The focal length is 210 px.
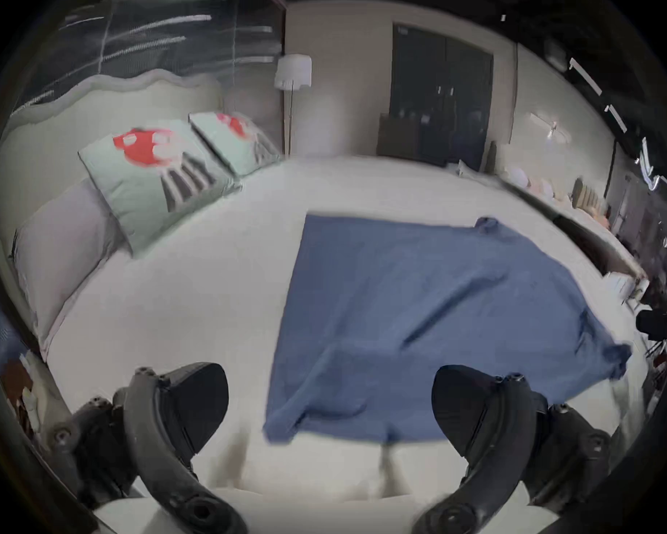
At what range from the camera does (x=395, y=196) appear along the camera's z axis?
1.847 feet

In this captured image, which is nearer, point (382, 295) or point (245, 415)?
point (245, 415)

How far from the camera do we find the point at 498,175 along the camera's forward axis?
6.743 ft

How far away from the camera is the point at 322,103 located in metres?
2.08

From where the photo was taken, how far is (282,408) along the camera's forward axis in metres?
0.15

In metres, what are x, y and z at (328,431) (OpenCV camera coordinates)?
(-0.004, 0.137, 0.137)

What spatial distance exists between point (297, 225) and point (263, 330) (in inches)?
9.32

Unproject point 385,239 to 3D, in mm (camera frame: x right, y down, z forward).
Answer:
(91, -48, 352)

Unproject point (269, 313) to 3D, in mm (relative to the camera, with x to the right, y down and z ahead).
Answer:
(-75, 54, 230)

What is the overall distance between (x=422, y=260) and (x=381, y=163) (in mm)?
933

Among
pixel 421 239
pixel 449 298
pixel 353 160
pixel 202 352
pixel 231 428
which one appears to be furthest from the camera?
pixel 353 160

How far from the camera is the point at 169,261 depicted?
299 mm

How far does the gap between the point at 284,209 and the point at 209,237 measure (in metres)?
0.18

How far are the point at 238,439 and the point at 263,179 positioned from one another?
2.492ft

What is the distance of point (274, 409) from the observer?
14.7 centimetres

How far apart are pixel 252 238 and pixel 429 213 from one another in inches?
16.27

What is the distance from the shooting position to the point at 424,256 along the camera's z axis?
31.4cm

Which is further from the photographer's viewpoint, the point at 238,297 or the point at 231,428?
the point at 238,297

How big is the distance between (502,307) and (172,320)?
453mm

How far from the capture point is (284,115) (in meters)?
2.17

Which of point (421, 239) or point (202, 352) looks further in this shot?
point (421, 239)

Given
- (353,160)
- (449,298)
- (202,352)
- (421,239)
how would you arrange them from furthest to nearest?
(353,160), (421,239), (449,298), (202,352)

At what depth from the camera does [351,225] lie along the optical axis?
15.45 inches
